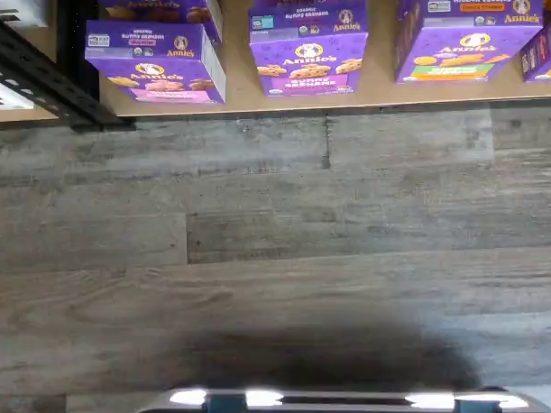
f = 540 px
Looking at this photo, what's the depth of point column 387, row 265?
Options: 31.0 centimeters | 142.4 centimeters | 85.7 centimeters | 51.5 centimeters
85.7 centimeters
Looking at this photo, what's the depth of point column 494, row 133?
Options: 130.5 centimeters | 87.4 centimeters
87.4 centimeters
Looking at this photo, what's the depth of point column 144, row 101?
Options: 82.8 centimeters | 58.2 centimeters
82.8 centimeters
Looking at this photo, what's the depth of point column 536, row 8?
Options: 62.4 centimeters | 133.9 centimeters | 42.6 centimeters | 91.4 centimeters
62.4 centimeters
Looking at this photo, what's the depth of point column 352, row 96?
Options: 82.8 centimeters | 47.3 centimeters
82.8 centimeters
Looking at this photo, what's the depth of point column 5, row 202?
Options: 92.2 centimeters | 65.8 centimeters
92.2 centimeters
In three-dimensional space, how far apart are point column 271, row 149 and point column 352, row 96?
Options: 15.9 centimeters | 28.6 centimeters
15.9 centimeters
